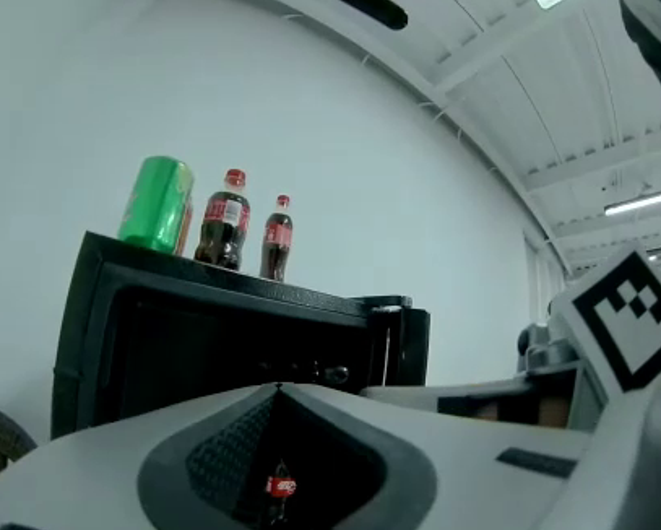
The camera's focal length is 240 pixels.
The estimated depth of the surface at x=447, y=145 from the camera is 1.888 meters.
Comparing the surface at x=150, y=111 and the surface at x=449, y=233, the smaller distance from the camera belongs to the surface at x=150, y=111.
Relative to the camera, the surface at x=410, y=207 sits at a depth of 1.411 meters.
